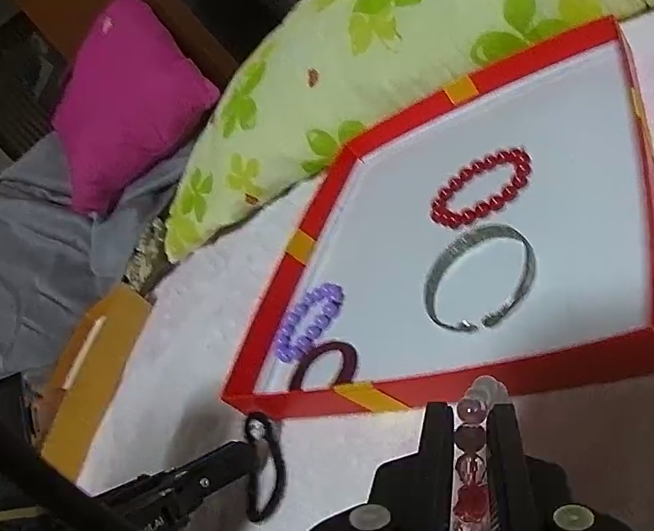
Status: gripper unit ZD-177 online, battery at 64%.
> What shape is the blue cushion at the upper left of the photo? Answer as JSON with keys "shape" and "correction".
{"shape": "roughly square", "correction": "The cushion at the upper left is magenta pink, not blue."}
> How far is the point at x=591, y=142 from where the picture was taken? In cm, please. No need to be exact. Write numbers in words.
Twenty-six centimetres
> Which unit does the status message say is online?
Gripper unit ZD-177
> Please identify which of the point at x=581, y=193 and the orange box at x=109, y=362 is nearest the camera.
The point at x=581, y=193
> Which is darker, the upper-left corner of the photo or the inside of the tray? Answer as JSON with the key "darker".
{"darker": "upper-left corner"}
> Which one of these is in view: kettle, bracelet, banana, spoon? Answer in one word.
Bracelet
